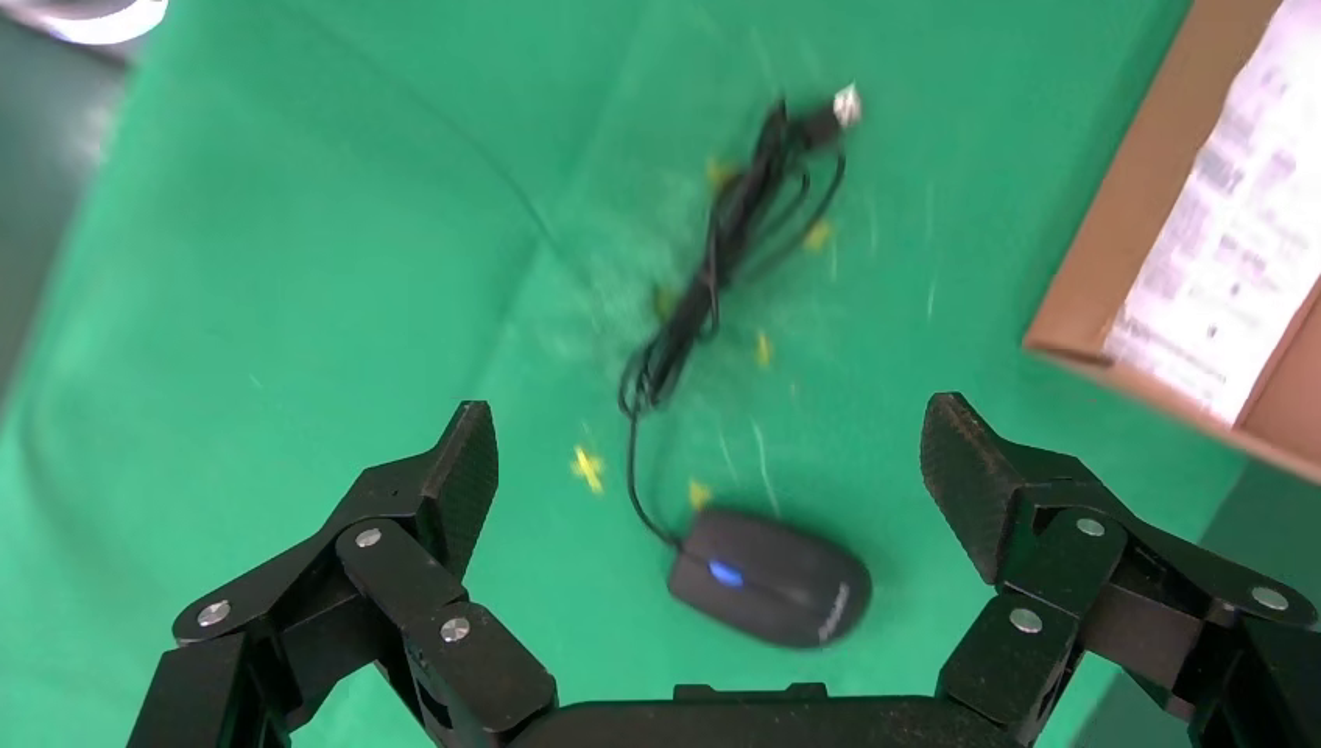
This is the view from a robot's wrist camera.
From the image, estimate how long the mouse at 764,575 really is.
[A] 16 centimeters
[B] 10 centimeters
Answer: B
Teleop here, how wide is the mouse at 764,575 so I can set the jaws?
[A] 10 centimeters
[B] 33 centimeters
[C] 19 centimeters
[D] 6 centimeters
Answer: D
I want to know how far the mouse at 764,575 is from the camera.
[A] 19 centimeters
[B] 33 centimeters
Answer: B
